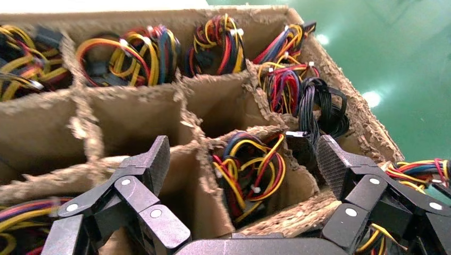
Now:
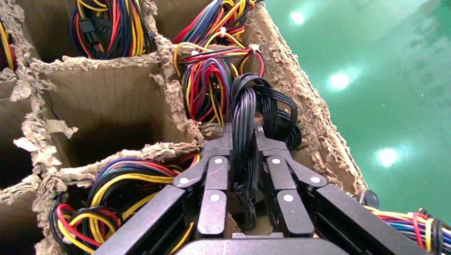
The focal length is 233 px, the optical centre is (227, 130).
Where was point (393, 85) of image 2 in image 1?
[432, 99]
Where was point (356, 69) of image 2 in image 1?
[388, 85]
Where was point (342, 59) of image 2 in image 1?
[373, 75]
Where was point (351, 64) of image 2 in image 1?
[383, 80]
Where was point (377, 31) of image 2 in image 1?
[408, 46]
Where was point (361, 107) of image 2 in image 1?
[397, 122]
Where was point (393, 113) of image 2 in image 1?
[434, 127]
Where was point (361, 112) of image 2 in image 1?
[398, 127]
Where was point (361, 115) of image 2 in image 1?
[398, 130]
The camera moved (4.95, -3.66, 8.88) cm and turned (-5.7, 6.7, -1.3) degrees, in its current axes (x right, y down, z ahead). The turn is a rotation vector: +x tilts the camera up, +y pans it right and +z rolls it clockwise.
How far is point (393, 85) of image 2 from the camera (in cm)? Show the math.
Match in image 1: (432, 99)
Lens distortion: small
With the camera's turn undone = (432, 99) rotated by (5.7, -6.7, 1.3) degrees = (392, 83)
Parallax in y = 83 - 85 = -2 px, too small to triangulate
Estimated depth ~ 226.1 cm
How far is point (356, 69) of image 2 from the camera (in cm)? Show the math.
Match in image 1: (388, 85)
Lens distortion: small
With the camera's turn undone = (388, 85) rotated by (5.7, -6.7, 1.3) degrees = (355, 68)
Parallax in x = 355 - 356 = -1 px, too small to triangulate
Estimated depth ~ 213.0 cm
